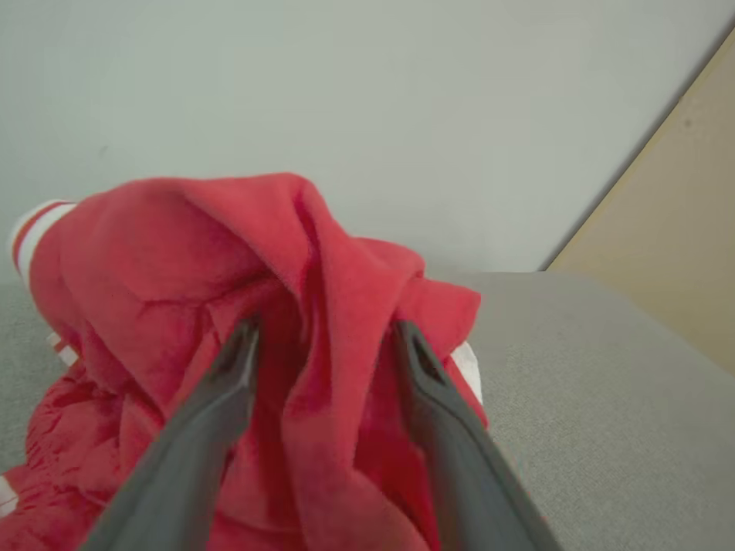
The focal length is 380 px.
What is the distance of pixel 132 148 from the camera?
395mm

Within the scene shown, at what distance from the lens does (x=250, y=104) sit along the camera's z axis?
0.434m

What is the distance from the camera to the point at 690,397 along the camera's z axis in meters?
0.386

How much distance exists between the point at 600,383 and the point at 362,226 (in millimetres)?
401

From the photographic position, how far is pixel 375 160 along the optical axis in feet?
1.873

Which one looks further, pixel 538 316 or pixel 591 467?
pixel 538 316

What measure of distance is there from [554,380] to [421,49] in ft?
1.389

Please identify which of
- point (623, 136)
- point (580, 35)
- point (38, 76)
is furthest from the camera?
point (623, 136)

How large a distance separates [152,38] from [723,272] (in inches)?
33.08

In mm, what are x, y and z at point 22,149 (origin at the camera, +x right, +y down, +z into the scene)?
(-340, -127, 341)

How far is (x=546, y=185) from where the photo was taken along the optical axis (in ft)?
2.684

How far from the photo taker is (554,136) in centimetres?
73.5

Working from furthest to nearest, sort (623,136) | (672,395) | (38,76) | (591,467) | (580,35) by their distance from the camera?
(623,136)
(580,35)
(672,395)
(38,76)
(591,467)

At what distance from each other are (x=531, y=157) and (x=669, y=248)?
11.12 inches

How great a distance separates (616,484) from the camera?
0.843 feet

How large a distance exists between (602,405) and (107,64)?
1.779 ft

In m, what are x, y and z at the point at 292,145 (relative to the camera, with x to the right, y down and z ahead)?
(-0.098, -0.166, 0.489)

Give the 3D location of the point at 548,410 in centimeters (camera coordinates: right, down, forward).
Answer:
(13.9, 10.5, 29.5)

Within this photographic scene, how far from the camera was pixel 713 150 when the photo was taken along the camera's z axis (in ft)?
2.064

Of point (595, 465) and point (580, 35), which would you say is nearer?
point (595, 465)

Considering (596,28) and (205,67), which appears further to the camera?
(596,28)

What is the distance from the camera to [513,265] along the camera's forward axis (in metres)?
0.961

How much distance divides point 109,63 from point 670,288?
0.868m
